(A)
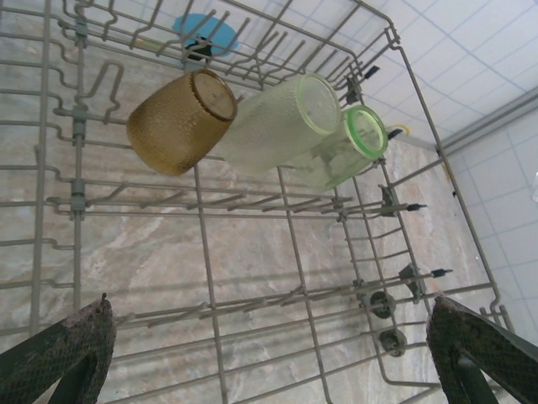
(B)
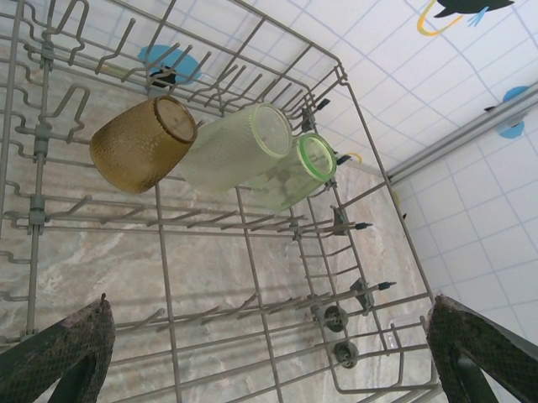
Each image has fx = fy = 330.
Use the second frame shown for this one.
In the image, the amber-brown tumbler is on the left.
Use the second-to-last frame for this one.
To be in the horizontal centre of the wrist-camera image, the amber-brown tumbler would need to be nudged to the right.
